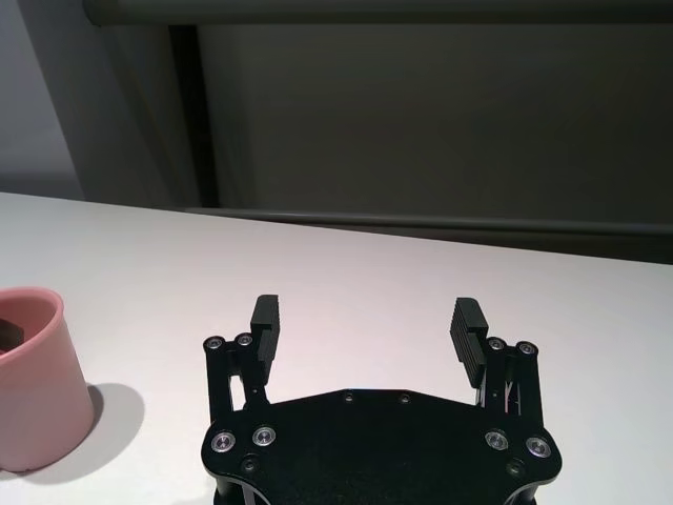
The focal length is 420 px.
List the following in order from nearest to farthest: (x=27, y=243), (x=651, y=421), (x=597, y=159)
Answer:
1. (x=651, y=421)
2. (x=27, y=243)
3. (x=597, y=159)

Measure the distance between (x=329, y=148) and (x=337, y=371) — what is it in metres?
0.692

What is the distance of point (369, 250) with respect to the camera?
438 mm

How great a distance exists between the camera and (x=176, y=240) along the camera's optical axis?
458 mm

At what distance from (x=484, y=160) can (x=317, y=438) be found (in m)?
0.882

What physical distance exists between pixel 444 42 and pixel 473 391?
0.712m

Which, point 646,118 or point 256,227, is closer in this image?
point 256,227

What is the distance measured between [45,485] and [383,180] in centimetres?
81.1

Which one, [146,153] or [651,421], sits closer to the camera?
[651,421]

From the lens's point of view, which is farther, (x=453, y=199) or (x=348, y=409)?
(x=453, y=199)

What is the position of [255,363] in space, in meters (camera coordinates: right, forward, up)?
(-0.029, 0.143, -0.037)

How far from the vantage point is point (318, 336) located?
1.067 feet

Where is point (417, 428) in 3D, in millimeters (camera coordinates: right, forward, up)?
(20, 105, -44)

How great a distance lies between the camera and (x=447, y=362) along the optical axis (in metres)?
0.300

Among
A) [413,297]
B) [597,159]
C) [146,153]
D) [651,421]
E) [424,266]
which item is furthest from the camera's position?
[597,159]

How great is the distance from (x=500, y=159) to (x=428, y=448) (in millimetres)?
883

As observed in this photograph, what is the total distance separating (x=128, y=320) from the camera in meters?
0.341

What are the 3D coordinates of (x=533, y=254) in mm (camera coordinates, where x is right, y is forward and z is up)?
(202, 429, 3)

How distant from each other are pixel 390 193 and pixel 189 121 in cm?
48.7

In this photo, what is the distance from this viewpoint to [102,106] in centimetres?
65.3

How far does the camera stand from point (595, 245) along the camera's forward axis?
94.6 centimetres

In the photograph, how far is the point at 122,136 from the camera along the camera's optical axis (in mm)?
710

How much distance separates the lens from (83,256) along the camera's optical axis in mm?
429
